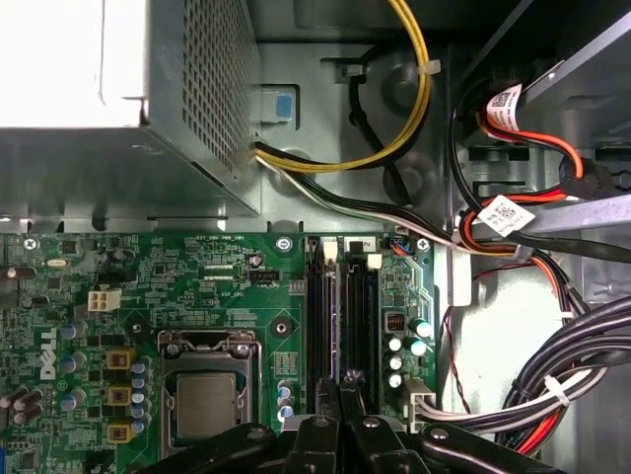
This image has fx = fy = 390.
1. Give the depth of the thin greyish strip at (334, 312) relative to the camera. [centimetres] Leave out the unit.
19.9
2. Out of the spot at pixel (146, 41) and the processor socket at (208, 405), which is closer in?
spot at pixel (146, 41)
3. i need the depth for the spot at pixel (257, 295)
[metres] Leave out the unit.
0.204
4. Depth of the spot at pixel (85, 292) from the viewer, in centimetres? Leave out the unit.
20.3
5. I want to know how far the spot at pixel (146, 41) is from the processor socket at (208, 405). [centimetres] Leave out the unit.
17.6
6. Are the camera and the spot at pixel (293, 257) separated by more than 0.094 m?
yes
